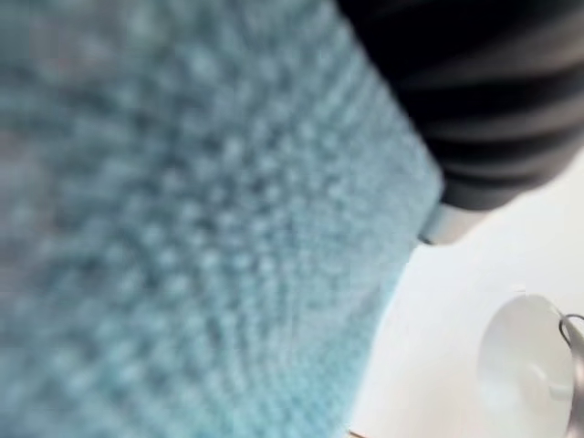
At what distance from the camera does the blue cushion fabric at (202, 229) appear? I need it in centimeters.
About 6.8 cm
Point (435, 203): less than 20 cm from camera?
Yep
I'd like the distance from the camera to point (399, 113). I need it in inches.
About 3.1 in
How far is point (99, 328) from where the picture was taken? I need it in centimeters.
About 4.1 cm
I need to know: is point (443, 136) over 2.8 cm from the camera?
Yep
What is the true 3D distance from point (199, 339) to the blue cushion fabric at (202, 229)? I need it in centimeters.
About 2.7 cm
